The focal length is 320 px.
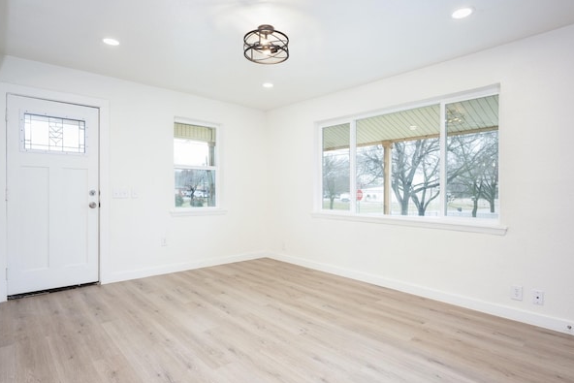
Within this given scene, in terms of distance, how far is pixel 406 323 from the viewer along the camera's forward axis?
289 centimetres

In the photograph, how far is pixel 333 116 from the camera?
15.3ft

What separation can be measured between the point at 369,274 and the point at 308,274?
0.88 meters

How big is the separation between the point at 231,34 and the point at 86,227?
2918 millimetres

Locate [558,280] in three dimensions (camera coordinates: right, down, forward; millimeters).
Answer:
(2337, 769, 2743)

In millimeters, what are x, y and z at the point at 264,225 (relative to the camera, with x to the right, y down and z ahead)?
(-408, 608, 5756)

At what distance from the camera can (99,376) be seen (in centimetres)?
207

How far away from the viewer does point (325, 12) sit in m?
2.56

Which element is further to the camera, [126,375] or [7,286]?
[7,286]

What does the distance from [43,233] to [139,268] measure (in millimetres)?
1170

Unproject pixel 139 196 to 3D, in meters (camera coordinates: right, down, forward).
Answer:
(-2.01, 0.07, 4.37)

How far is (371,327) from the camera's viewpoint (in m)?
2.82

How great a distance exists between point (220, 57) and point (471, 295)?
360cm

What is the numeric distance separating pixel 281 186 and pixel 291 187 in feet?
0.80

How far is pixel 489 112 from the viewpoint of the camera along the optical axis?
3.26 metres

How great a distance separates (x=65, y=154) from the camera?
3.84m

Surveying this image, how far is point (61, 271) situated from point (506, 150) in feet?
16.4

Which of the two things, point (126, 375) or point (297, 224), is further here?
point (297, 224)

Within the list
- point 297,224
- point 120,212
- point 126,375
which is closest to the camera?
point 126,375

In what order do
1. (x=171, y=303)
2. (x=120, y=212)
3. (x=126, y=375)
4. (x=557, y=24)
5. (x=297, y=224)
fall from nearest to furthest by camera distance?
(x=126, y=375)
(x=557, y=24)
(x=171, y=303)
(x=120, y=212)
(x=297, y=224)

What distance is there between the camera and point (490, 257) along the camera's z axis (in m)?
3.12

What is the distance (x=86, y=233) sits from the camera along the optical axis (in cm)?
398

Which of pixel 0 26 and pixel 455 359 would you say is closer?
pixel 455 359
